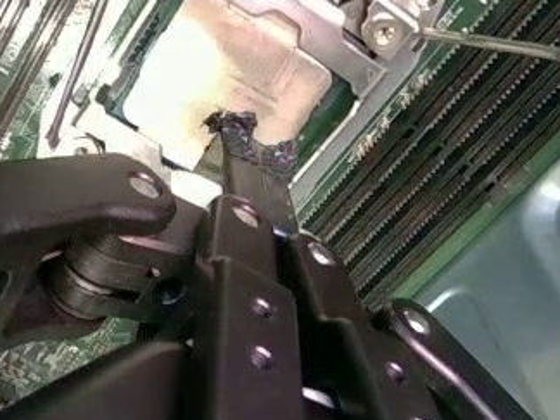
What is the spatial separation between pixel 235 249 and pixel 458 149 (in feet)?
0.348

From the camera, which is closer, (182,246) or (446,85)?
(182,246)

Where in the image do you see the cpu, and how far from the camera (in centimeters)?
(232, 66), 17.2 centimeters

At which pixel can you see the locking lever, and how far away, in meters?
(552, 54), 0.136 meters

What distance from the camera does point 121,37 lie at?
0.170 m

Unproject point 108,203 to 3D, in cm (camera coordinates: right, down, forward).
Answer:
(-2.6, -0.1, 10.2)

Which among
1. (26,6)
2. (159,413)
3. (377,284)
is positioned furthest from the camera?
(377,284)

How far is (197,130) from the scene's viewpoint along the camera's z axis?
7.08 inches

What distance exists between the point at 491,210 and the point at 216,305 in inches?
5.52

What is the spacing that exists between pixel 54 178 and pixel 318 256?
0.052 m

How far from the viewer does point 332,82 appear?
18.0 centimetres

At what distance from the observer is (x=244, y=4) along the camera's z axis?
6.46 inches

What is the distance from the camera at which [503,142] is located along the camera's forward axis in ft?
0.650

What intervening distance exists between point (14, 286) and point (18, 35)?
95 millimetres

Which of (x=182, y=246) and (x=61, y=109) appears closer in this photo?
(x=182, y=246)

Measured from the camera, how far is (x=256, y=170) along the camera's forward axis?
152mm

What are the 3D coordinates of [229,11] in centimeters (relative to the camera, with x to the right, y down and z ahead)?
(-1.2, -4.8, 16.5)

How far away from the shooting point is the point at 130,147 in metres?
0.182

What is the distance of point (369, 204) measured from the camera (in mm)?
205
